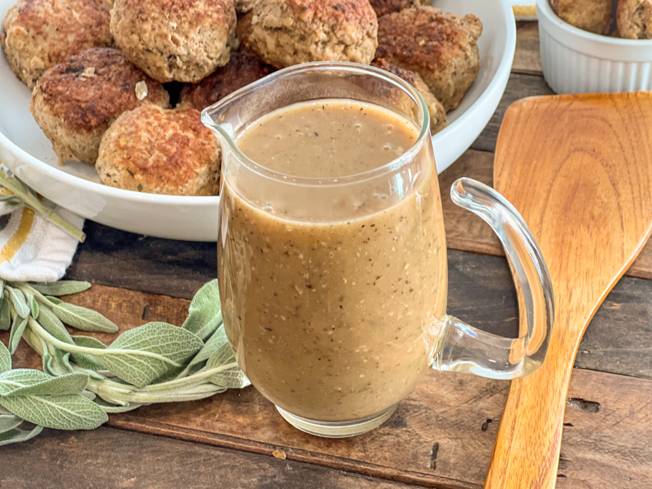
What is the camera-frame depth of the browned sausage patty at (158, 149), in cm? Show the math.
Opposite edges: (98, 149), (220, 149)
Real size across the line of sight ≈ 5.4 cm
Size in the image = 220 - 98 = 122 px
Focal length ≈ 1290 px
Distance = focal length × real size / size in the image = 1290 × 5.4 / 122 = 57.1 cm
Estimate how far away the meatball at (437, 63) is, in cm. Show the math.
Opposite edges: (375, 55), (479, 55)
Real size across the line of sight ≈ 5.0 cm
Size in the image = 479 - 375 = 104 px
Distance = focal length × real size / size in the image = 1290 × 5.0 / 104 = 62.0 cm
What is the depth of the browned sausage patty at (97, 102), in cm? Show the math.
Opposite edges: (60, 160), (161, 83)
Real size across the line of sight ≈ 5.9 cm
Size in the image = √((161 - 60)² + (160 - 83)²) = 127 px
Distance = focal length × real size / size in the image = 1290 × 5.9 / 127 = 59.9 cm
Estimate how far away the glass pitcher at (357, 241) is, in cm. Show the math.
Opposite edges: (345, 61), (343, 437)
Real size across the line of sight ≈ 13.8 cm
Size in the image = √((345 - 343)² + (437 - 61)²) = 376 px
Distance = focal length × real size / size in the image = 1290 × 13.8 / 376 = 47.3 cm
